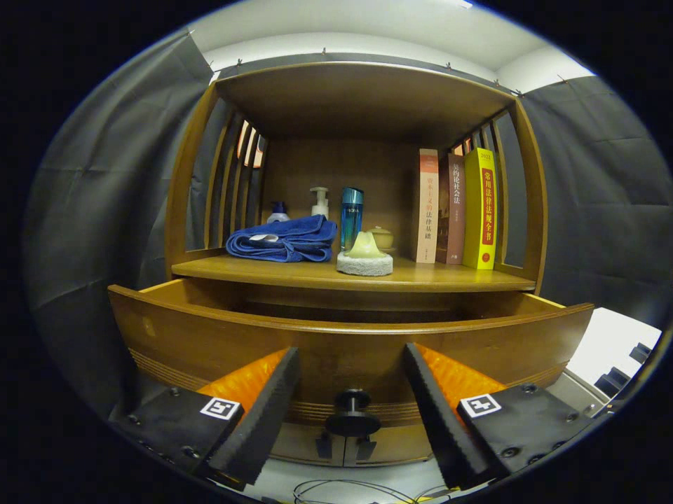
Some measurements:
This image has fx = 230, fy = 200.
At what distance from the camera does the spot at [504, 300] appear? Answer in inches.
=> 11.8
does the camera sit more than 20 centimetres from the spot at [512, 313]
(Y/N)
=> Y
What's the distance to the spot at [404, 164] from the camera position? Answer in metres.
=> 0.610
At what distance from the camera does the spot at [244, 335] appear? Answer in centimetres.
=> 14.5
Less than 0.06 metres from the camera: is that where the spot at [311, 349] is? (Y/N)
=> N
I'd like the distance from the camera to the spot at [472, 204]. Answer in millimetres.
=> 406
